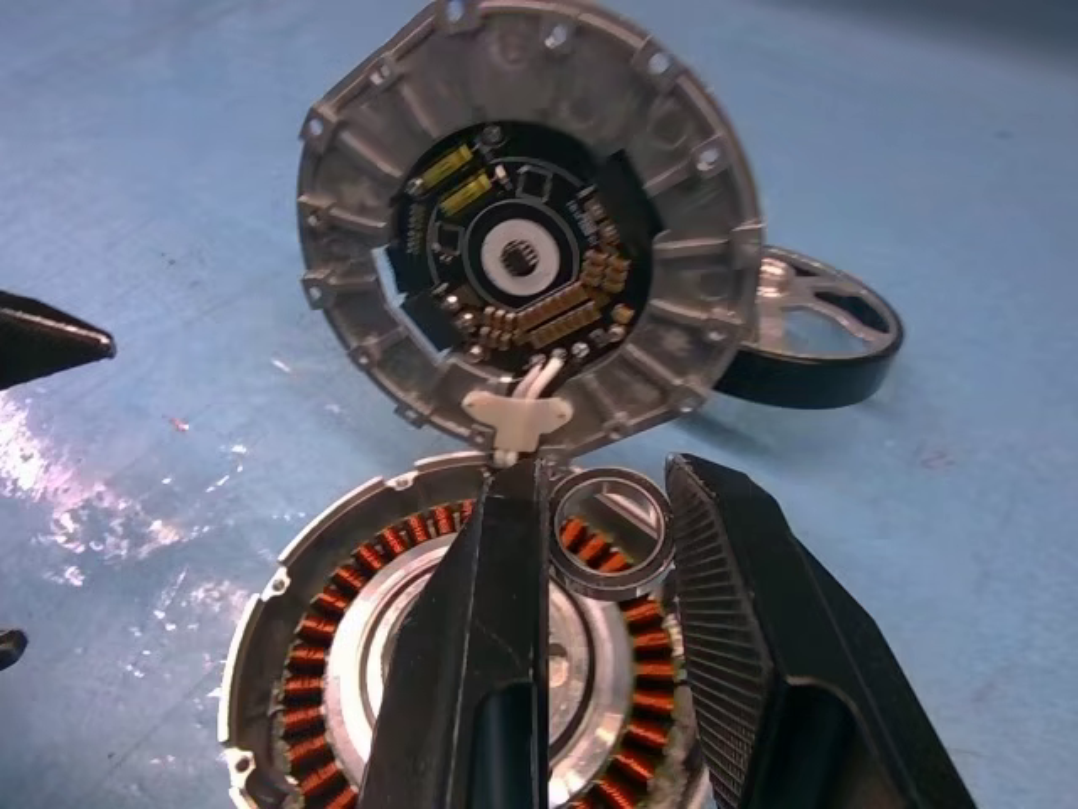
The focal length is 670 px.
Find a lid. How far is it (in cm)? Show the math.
Pixel: (529, 211)
Endpoints: (300, 228), (762, 228)
Span in the image = 762 - 300 = 462 px
Physical span ~ 9.2 cm
Depth = focal length * physical span / span in the image = 670 * 9.2 / 462 = 13.3 cm
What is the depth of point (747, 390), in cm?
17.6
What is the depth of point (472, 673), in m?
0.061
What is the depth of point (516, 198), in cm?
13.2
